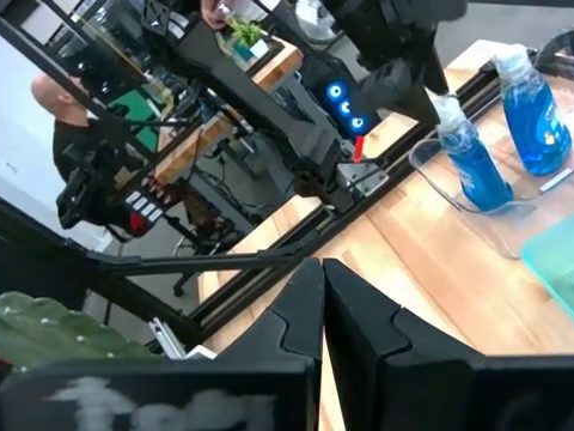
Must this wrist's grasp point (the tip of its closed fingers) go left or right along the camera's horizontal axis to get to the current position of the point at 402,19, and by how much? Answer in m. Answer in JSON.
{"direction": "right", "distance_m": 0.094}

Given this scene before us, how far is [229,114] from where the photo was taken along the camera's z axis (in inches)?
61.29

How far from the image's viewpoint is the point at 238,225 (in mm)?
1831

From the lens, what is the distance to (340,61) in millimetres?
2124

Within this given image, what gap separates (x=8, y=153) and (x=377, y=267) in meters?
3.671

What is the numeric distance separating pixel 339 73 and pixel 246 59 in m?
0.610

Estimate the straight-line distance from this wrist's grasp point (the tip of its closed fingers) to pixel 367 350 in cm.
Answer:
4.5

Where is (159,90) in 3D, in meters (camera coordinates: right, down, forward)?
(-0.695, -0.683, 2.119)

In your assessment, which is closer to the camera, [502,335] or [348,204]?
[502,335]

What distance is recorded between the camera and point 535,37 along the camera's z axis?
1940 millimetres

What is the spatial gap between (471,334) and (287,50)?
4.574ft

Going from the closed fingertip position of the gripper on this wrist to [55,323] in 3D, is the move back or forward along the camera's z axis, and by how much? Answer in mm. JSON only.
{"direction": "forward", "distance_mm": 239}

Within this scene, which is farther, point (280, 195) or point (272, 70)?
point (280, 195)

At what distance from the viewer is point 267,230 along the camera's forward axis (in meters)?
0.806

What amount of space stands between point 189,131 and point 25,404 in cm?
170.0

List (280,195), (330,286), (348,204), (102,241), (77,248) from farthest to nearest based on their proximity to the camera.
1. (102,241)
2. (280,195)
3. (348,204)
4. (77,248)
5. (330,286)

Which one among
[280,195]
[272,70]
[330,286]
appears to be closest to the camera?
[330,286]

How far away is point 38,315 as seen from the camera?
346 millimetres

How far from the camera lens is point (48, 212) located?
11.214 ft

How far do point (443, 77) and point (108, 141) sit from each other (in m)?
1.766

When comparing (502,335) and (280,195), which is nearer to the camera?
(502,335)

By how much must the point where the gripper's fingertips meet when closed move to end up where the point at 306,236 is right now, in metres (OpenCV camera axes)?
(0.022, 0.018, 0.560)

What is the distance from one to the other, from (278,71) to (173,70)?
108.5cm

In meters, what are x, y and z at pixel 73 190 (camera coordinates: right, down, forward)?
(-0.864, -0.100, 1.576)

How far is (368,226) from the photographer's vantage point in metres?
0.625

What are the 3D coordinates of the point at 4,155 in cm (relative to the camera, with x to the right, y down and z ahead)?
(-235.0, -50.2, 322.7)

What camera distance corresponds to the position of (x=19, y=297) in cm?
34.9
